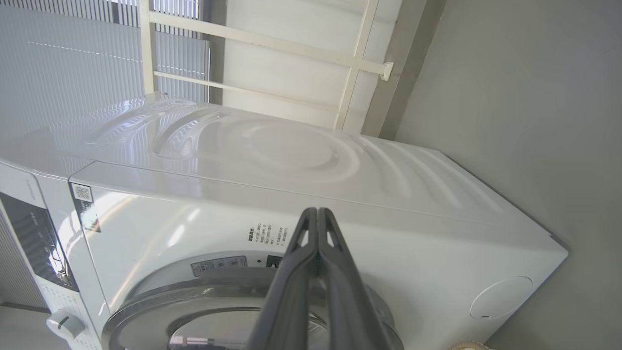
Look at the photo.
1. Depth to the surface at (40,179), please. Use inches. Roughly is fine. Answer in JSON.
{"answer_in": 9}
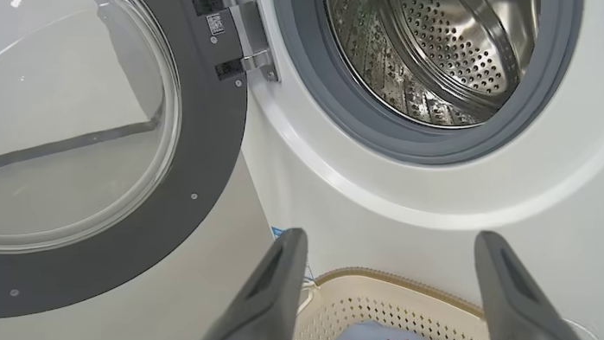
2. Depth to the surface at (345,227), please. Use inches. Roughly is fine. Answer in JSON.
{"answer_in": 23}
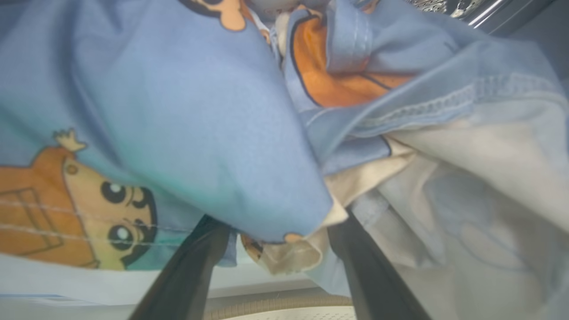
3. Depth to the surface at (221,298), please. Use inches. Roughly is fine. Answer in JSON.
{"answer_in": 9}
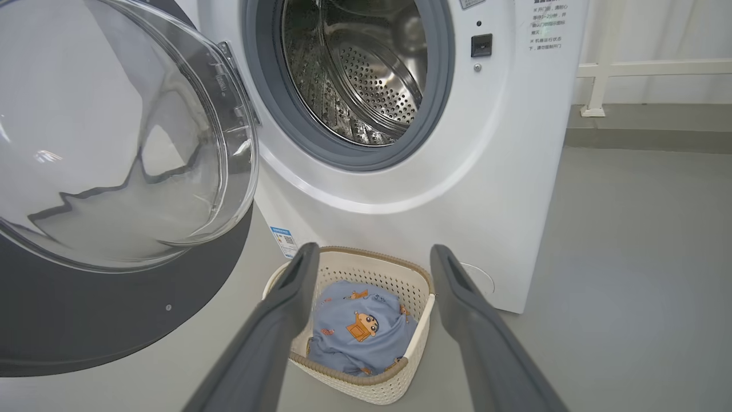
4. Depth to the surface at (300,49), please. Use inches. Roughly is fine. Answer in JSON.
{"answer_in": 25}
